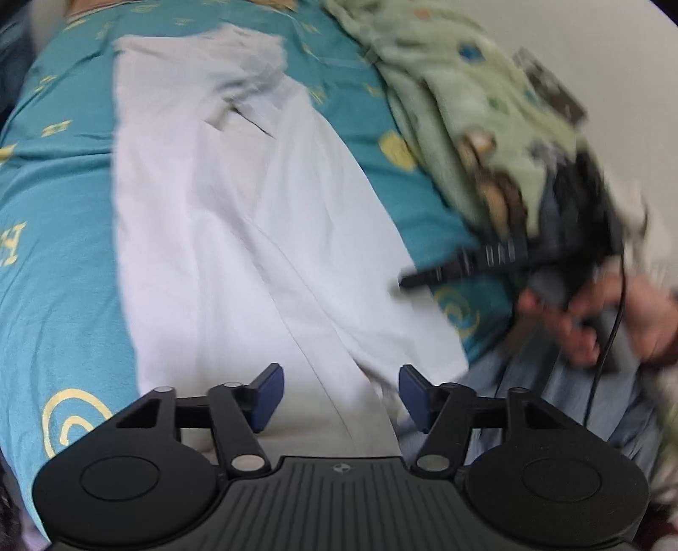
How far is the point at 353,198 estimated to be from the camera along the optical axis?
32.1 cm

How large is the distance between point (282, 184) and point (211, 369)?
0.584 ft

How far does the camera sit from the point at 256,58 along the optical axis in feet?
1.250

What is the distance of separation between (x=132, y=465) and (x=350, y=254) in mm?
254

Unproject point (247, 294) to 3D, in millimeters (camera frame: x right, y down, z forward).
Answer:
(-68, -1, 222)

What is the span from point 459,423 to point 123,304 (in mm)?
230

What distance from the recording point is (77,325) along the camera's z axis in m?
0.177

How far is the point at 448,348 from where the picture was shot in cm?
28.3

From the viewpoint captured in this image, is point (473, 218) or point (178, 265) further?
point (473, 218)

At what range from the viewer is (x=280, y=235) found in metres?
0.262

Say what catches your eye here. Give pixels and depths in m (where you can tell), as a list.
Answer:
- white garment (254, 237): 0.239 m
- teal sheet (55, 237)
- pale green fleece blanket (475, 102): 0.377 m

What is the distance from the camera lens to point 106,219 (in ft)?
0.711

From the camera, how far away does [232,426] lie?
0.247ft

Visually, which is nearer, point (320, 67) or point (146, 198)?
point (146, 198)

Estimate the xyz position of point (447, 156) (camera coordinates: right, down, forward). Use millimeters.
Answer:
(155, -205, 417)

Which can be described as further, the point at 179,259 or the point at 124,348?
the point at 179,259

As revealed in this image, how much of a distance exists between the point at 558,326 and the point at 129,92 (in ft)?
1.750

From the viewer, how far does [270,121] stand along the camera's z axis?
31.3 centimetres
